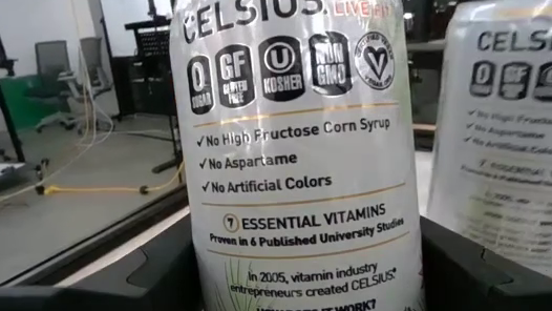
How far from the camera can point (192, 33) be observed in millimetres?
67

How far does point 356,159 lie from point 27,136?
4459 mm

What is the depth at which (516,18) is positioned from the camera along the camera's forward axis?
9.9 cm

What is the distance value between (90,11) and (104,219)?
2.628m

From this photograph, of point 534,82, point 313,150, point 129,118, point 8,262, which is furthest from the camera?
point 129,118

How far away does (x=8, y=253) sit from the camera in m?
1.652

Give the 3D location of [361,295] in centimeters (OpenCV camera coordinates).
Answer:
(1.6, 2.6, 6.2)

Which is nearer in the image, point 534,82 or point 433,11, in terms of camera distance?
point 534,82

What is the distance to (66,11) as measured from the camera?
11.029 ft

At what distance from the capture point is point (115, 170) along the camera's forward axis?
101.42 inches

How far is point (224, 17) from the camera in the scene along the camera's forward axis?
0.204ft

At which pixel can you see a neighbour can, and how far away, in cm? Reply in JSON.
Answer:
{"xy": [523, 126], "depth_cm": 10.5}

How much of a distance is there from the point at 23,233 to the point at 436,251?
2.304m

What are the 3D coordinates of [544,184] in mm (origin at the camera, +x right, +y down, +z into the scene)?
(83, 9, 107)

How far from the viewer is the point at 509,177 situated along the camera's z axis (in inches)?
4.34

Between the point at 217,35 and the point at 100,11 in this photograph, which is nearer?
the point at 217,35

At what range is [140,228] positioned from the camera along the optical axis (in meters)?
0.353

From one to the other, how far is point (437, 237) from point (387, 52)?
1.81 inches
